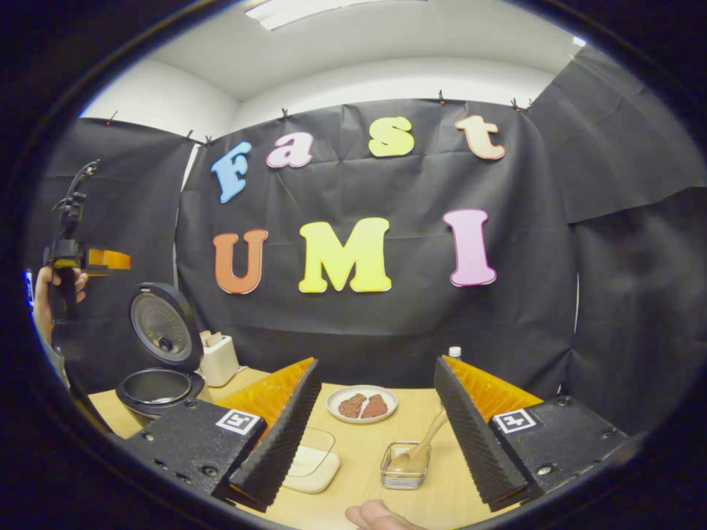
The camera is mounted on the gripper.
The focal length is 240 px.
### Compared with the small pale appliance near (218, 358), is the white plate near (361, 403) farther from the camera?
No

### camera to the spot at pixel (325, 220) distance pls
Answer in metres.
0.918

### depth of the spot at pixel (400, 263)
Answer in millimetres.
827

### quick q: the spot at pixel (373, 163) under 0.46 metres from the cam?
No

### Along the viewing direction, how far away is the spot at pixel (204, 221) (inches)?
39.4

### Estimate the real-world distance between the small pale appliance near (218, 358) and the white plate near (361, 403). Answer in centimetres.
51.7

